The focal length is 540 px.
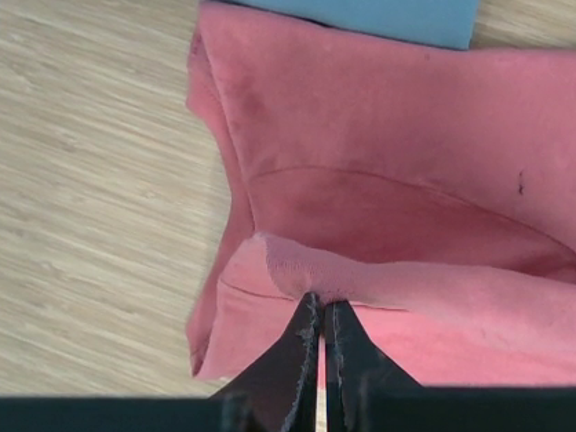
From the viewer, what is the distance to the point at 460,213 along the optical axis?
1.004 ft

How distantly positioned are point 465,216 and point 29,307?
0.318 m

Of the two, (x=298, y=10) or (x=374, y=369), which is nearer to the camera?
(x=374, y=369)

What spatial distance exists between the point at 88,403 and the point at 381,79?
0.278m

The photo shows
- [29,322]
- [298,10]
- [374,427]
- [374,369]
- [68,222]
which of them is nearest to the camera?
[374,427]

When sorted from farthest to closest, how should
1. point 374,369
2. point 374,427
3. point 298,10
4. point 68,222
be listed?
point 68,222, point 298,10, point 374,369, point 374,427

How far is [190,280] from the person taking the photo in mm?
372

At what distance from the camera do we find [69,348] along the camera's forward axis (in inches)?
16.35

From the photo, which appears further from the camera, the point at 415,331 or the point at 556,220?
the point at 415,331

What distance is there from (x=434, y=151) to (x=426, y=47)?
0.187 feet

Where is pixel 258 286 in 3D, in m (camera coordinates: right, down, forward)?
(-0.018, 0.045, 0.347)

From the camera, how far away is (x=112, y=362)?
409 mm

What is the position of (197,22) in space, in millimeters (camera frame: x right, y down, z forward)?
(-46, -101, 292)

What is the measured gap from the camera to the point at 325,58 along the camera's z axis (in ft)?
0.954

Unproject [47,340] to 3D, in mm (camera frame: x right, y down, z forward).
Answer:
(-179, 93, 418)

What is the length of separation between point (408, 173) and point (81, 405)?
0.940 feet

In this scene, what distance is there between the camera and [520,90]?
0.276m

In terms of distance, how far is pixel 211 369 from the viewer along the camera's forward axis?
36.6cm

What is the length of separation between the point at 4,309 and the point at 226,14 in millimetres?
282

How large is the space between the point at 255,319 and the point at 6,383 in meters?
0.227

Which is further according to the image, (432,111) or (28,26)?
(28,26)

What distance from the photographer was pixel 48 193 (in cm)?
37.9

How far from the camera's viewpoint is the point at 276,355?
0.099m
